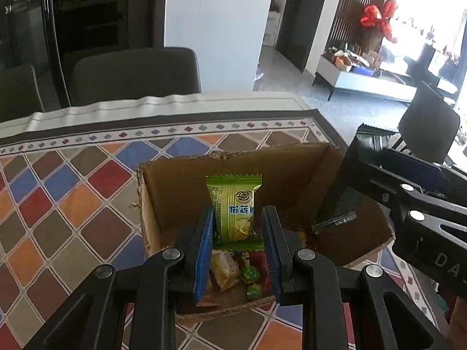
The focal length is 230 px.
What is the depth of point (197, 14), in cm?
106.3
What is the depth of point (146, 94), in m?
0.569
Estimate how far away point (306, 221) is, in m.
0.342
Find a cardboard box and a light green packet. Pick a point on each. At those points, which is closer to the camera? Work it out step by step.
Cardboard box: pixel (296, 174), depth ≈ 29.8 cm
Light green packet: pixel (231, 192), depth ≈ 12.4 cm
Comparison: 12.4 < 29.8
Closer to the camera: light green packet
